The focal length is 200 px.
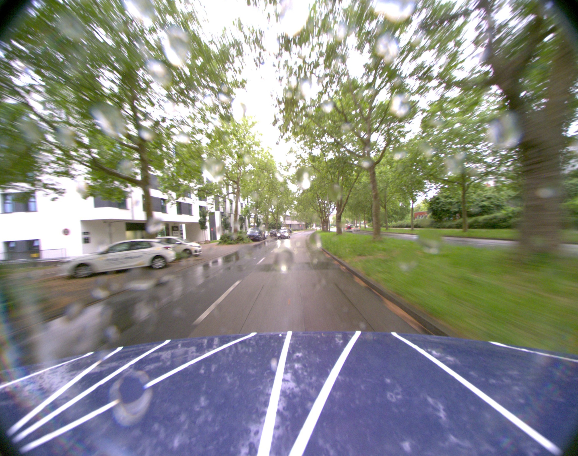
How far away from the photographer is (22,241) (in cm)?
2079

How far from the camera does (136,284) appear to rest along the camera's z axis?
744cm

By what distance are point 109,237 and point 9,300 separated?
25.3 meters

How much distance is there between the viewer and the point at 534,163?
421cm

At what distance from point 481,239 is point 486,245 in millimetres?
1100

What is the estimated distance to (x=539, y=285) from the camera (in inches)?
158

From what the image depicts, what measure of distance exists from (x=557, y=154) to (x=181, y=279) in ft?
83.0

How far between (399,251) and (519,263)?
672 centimetres

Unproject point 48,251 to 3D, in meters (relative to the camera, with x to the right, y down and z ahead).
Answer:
(-24.96, 2.21, 20.93)

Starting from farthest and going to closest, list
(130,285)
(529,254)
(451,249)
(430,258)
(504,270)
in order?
1. (451,249)
2. (430,258)
3. (130,285)
4. (504,270)
5. (529,254)

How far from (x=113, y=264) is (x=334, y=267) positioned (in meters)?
9.63

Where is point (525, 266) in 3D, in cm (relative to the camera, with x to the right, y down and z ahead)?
(510, 78, 439)

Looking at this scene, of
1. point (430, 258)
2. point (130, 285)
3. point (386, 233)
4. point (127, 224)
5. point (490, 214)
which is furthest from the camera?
point (386, 233)

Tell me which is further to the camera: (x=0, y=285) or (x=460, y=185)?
(x=460, y=185)

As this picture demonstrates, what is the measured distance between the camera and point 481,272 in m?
4.95

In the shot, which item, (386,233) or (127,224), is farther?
(386,233)

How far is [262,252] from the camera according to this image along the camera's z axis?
15.5 meters

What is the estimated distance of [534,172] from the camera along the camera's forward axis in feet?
13.9

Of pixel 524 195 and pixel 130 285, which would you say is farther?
pixel 130 285

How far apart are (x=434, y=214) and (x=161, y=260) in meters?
43.0

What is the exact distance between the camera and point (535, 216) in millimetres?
4289

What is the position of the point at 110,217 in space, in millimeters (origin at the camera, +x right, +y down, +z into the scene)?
(-18825, -1316, 21224)

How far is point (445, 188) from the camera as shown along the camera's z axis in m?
25.6
